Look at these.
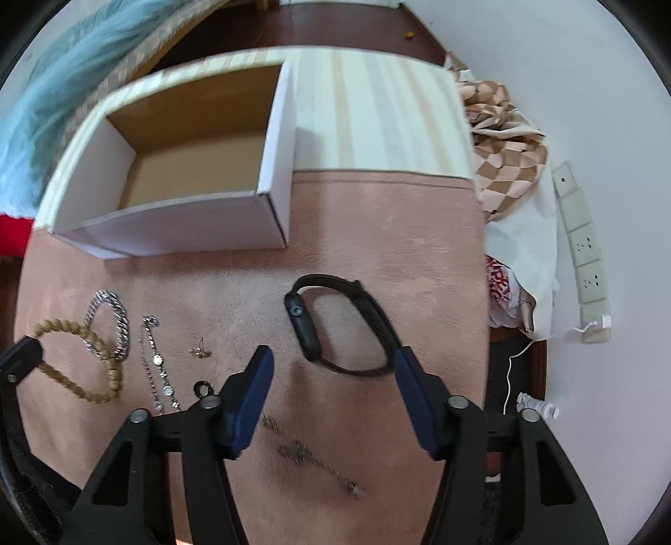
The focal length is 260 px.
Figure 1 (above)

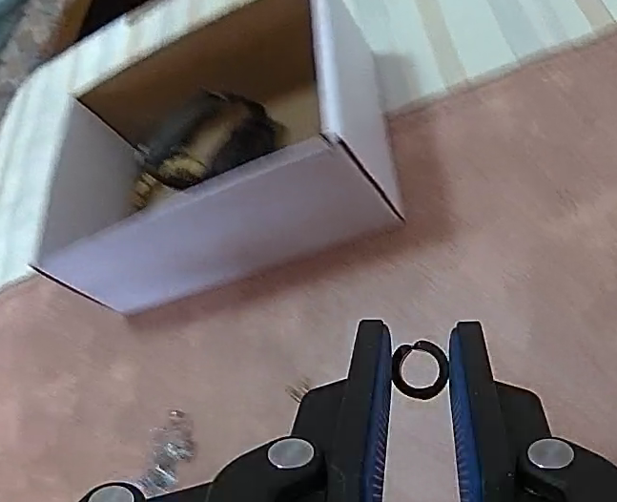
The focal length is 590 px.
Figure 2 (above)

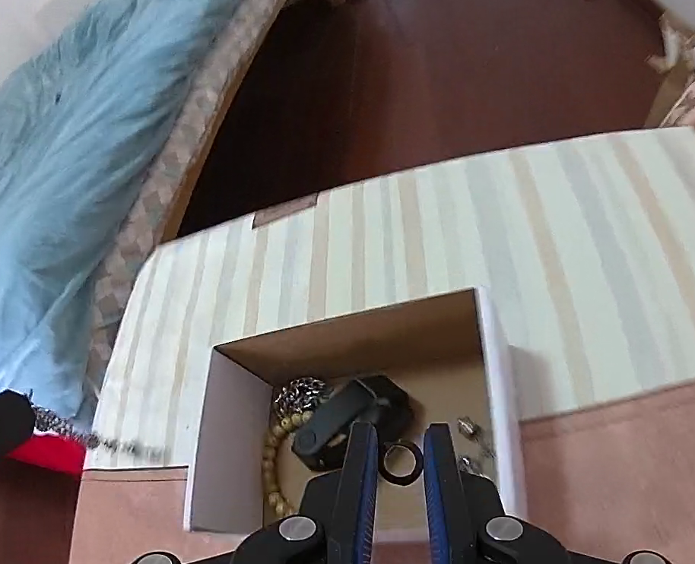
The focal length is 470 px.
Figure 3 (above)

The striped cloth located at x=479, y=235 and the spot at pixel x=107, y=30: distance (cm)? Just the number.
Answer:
182.0
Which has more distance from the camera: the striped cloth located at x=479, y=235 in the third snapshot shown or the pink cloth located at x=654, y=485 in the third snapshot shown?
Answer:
striped cloth
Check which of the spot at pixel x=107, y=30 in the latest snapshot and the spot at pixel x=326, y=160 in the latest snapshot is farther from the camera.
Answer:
spot at pixel x=107, y=30 in the latest snapshot
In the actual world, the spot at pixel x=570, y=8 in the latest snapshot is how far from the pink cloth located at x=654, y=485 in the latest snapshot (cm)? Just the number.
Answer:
157.1
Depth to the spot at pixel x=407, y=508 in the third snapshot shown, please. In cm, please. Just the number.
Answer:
24.4
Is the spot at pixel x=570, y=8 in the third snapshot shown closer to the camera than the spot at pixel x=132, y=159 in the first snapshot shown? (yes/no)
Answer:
no
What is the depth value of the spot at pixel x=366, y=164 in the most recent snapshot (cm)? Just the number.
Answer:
118.4
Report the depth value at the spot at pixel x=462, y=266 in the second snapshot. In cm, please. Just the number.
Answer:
24.8
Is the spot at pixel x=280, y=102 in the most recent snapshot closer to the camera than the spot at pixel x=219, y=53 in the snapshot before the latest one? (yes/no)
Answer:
no
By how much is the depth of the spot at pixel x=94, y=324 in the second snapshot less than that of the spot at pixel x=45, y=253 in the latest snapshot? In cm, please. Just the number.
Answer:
12.9
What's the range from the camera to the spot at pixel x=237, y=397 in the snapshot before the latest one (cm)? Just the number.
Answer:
27.7
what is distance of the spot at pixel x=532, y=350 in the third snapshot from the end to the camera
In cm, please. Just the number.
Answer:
55.7
